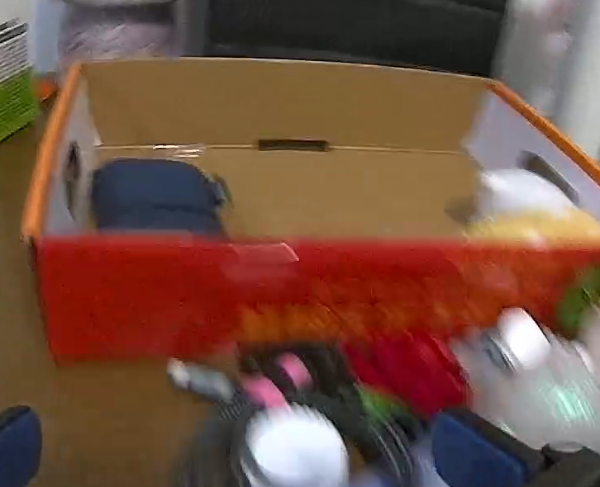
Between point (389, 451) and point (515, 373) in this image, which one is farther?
point (515, 373)

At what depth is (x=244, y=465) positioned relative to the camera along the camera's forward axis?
219mm

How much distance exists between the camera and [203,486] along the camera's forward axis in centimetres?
21.2

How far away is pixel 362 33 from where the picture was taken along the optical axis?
0.49 m

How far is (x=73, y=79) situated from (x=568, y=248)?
0.30 meters

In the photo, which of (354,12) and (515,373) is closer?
(515,373)

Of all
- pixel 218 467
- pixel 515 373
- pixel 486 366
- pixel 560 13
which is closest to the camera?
pixel 218 467

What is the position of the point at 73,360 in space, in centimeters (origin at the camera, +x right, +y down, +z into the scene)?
(-10.1, 5.2, 25.9)

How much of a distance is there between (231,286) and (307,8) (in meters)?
0.31

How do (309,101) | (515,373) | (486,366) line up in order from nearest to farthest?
(515,373) → (486,366) → (309,101)

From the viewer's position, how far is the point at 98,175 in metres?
0.34

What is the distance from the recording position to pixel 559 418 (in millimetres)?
212

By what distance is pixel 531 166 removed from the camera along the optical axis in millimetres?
427

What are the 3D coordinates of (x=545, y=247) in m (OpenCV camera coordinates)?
(0.116, 0.001, 0.277)

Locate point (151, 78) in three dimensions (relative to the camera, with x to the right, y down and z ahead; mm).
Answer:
(-102, -117, 415)

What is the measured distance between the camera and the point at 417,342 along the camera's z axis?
0.25 metres

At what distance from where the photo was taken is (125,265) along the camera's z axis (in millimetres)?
232

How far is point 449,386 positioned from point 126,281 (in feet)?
0.44

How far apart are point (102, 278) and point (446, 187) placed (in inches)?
11.63

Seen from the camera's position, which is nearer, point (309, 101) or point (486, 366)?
point (486, 366)

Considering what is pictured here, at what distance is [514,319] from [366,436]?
10.4 cm

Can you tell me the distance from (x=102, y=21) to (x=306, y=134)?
19.0cm

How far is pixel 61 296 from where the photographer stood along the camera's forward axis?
0.23 m
